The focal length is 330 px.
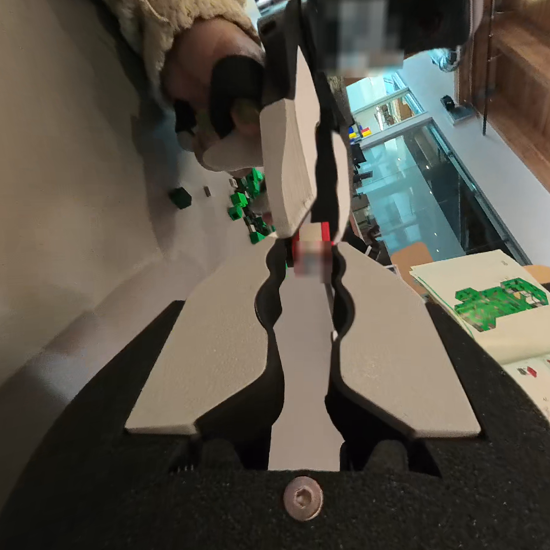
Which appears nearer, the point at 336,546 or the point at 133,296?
the point at 336,546

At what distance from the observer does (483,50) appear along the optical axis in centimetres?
442.2

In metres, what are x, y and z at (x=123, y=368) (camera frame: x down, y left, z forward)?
(0.021, 0.033, 0.078)

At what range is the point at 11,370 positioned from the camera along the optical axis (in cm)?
10.3

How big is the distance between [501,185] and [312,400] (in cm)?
518.3

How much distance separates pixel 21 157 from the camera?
0.128 metres

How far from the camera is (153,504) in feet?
0.167

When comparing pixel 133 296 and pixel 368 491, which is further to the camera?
pixel 133 296

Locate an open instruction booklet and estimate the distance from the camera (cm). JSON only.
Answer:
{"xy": [532, 344], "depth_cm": 41.7}

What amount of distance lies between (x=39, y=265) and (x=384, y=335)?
115mm

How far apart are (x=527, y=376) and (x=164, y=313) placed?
440 millimetres

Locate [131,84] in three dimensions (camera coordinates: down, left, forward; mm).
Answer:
(-117, 86, 212)

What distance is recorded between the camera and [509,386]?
0.218 feet

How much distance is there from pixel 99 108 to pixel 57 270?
98mm

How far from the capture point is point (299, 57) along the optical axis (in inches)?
5.93

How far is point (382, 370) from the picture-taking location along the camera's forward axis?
72mm

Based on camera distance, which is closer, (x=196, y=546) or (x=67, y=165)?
(x=196, y=546)

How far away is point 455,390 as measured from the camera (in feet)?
0.218
